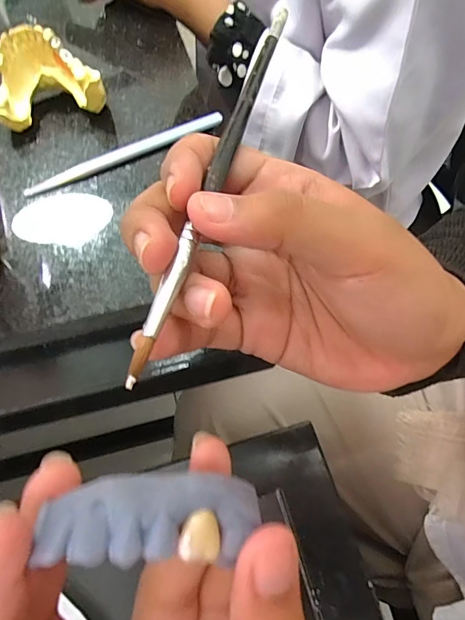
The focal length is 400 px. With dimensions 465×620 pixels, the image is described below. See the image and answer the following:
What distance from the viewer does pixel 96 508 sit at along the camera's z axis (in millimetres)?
88

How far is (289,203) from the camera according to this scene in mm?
111

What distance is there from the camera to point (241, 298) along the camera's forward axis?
0.149m

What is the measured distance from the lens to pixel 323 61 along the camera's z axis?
34.3 centimetres

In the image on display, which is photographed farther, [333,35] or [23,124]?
[333,35]

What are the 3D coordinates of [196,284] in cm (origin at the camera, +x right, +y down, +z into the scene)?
(-1.0, -0.7, 11.1)

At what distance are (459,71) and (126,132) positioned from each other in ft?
0.914

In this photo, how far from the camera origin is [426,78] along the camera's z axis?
12.52 inches

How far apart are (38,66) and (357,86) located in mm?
235

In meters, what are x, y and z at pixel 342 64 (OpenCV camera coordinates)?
(0.090, -0.201, 0.326)

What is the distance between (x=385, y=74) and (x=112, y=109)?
201 millimetres

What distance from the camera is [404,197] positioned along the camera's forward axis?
0.495m

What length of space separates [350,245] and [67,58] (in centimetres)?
25.9

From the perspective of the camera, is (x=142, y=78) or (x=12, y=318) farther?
(x=142, y=78)

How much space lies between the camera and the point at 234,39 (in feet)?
1.082

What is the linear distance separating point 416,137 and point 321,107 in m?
0.097

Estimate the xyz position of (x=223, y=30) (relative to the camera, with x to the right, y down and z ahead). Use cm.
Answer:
(-0.8, -22.9, 32.9)

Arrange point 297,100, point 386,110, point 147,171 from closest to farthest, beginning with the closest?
point 147,171, point 386,110, point 297,100

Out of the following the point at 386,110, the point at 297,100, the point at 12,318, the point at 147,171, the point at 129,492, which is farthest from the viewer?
the point at 297,100

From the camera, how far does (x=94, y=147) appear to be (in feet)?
0.893

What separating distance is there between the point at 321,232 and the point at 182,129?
0.198m

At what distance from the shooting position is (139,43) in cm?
33.1

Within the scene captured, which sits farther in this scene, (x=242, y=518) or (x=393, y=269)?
(x=393, y=269)
